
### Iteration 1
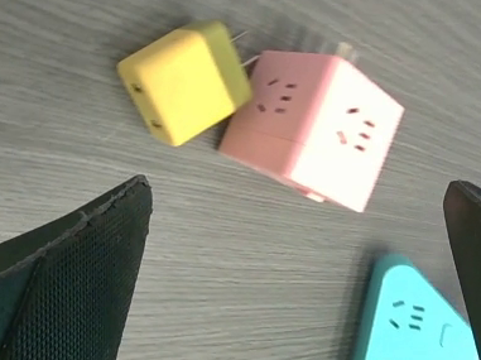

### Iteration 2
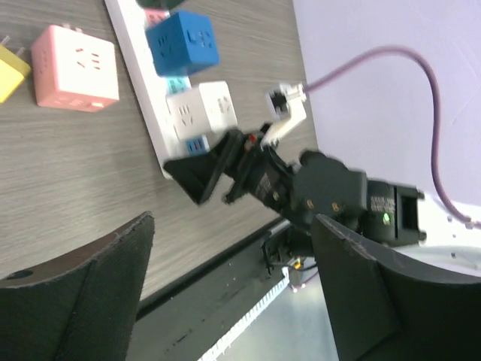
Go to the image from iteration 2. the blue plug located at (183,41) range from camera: 33cm
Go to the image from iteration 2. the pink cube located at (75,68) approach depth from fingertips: 17cm
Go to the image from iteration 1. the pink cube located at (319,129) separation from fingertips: 7cm
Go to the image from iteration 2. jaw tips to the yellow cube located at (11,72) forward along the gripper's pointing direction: 16cm
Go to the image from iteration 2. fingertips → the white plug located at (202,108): 24cm
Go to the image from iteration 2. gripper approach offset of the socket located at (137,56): 26cm
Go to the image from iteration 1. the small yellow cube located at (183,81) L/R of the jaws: Left
